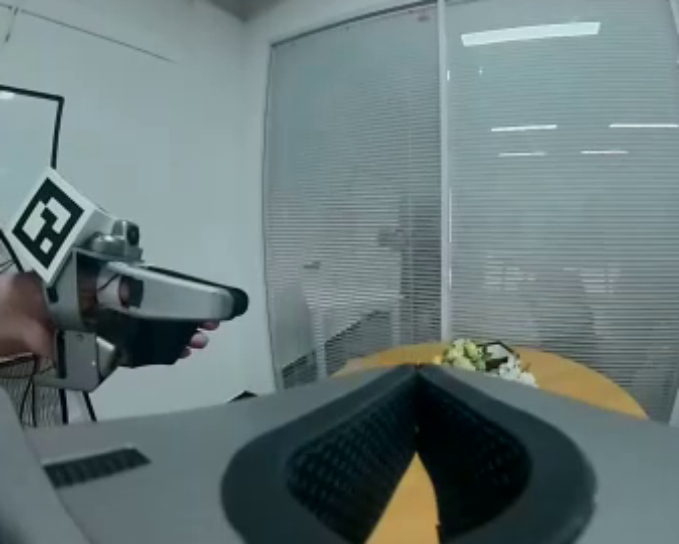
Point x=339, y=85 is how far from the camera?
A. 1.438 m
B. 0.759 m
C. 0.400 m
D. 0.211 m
A. 1.438 m

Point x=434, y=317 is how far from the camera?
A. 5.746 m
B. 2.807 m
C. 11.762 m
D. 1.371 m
D. 1.371 m

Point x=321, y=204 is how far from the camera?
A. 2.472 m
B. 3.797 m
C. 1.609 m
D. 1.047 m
C. 1.609 m

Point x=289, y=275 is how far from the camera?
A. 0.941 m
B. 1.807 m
B. 1.807 m

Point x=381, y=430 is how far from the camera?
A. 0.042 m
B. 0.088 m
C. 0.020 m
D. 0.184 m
B. 0.088 m

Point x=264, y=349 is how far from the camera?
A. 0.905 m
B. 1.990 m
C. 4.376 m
B. 1.990 m

